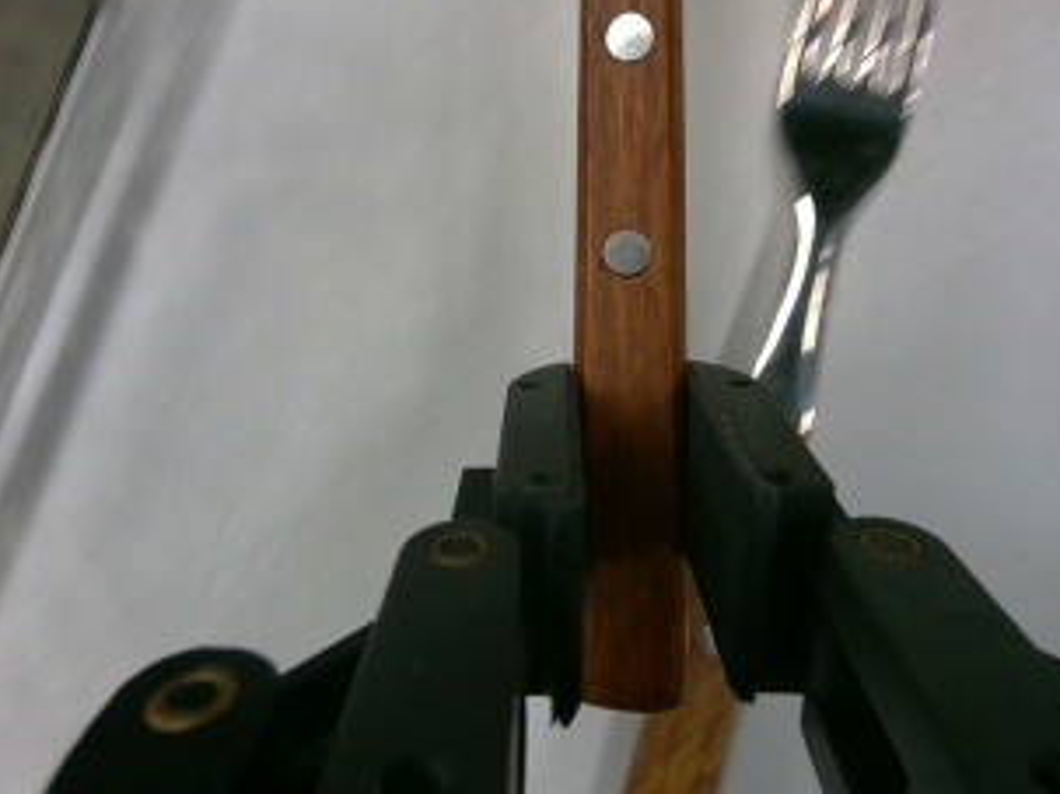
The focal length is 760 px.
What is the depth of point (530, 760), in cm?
14.2
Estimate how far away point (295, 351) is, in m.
0.148
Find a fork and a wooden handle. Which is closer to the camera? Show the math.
Fork: at (862, 29), depth: about 14.0 cm
Wooden handle: at (631, 120), depth: about 8.2 cm
Compare the depths: 8.2 < 14.0
Closer: wooden handle
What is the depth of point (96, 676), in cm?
14.9
